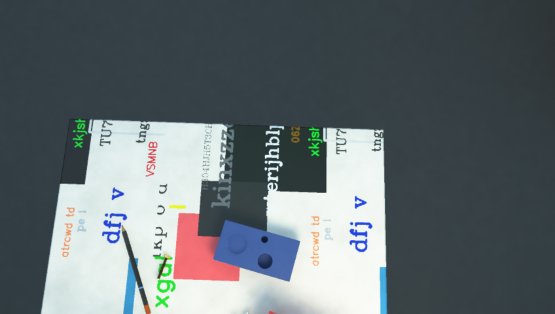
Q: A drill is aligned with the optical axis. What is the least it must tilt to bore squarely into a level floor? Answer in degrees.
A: 15
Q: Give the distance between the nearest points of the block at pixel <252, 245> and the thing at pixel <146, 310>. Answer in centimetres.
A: 11.6
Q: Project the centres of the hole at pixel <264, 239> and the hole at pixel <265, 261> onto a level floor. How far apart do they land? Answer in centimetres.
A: 3.3
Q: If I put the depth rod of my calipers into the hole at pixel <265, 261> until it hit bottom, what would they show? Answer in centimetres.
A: 1.8
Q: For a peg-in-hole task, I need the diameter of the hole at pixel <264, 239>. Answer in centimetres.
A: 1.1
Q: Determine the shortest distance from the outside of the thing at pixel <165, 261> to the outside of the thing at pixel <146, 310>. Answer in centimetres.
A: 2.3
